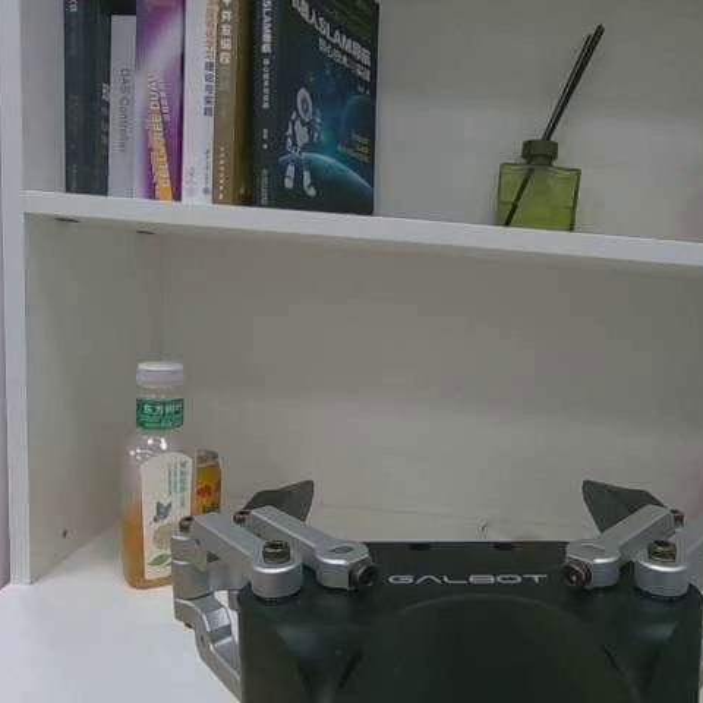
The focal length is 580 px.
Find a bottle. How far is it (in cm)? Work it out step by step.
Location: (158, 467)
Endpoints: (157, 362), (157, 585)
Apparent size = 585 - 362 = 223 px
Real size ~ 20.3 cm
Distance = focal length * real size / apparent size = 580 * 20.3 / 223 = 52.8 cm
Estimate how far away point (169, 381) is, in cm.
51.2
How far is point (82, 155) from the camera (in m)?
0.515
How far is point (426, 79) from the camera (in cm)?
66.1
